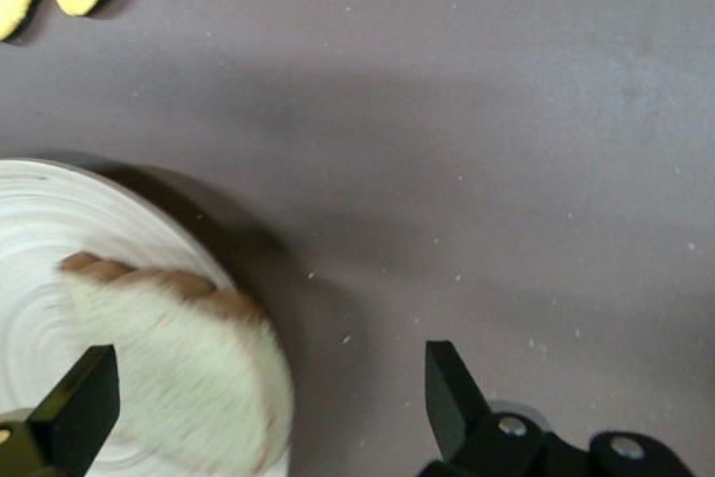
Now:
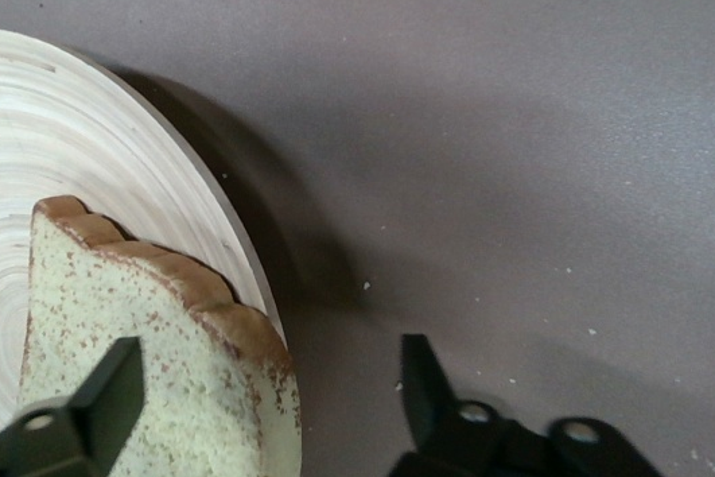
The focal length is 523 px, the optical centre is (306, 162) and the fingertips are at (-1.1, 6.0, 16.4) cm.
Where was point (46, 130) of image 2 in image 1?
[48, 219]
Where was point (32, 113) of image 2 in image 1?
[35, 210]
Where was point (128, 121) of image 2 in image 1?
[108, 201]
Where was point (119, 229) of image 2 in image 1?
[121, 266]
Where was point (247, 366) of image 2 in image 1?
[233, 323]
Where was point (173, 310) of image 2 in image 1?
[173, 308]
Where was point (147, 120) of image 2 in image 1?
[121, 198]
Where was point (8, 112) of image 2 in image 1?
[17, 213]
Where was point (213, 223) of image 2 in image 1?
[184, 248]
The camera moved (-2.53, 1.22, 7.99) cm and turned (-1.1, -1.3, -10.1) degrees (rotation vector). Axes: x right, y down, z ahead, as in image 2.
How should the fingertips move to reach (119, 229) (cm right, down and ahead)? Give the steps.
Match in image 1: (121, 266)
Lens distortion: small
Corrected for the turn = (121, 266) rotated by (1.1, 1.3, 10.1) degrees = (120, 222)
Shift in y = 222 - 229 = -7 px, too small to triangulate
Depth by eye ~ 22.1 cm
Right of the camera = (x - centre x) * depth / focal length = (119 - 306) * 22.1 / 523 = -7.9 cm
Down from the camera = (y - centre y) * depth / focal length = (229 - 162) * 22.1 / 523 = 2.8 cm
Offset = (right, down, depth) - fingertips = (-7.9, 2.8, 22.1) - (-1.1, 6.0, 16.4) = (-6.8, -3.2, 5.7) cm
If I closed now, would that point be between the fingertips? no
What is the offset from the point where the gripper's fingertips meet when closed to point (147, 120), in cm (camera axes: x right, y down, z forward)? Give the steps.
Match in image 1: (121, 198)
Lens distortion: small
Corrected for the turn = (121, 198) rotated by (1.1, 1.3, 10.1) degrees = (132, 156)
Shift in y = 156 - 120 = 36 px
Pixels from centre = 156 - 162 = -6 px
Depth = (focal length * move down - pixels from centre * move ahead) / shift = (523 * 1.22 - (-6) * 7.99) / 36 = (638.06 - (-47.94)) / 36 = 686 / 36 = 19.1 cm
Right of the camera = (x - centre x) * depth / focal length = (147 - 306) * 19.1 / 523 = -5.8 cm
Down from the camera = (y - centre y) * depth / focal length = (120 - 162) * 19.1 / 523 = -1.5 cm
Offset = (right, down, depth) - fingertips = (-5.8, -1.5, 19.1) - (-1.1, 6.0, 16.4) = (-4.7, -7.5, 2.7) cm
If I closed now, would that point be between the fingertips? no
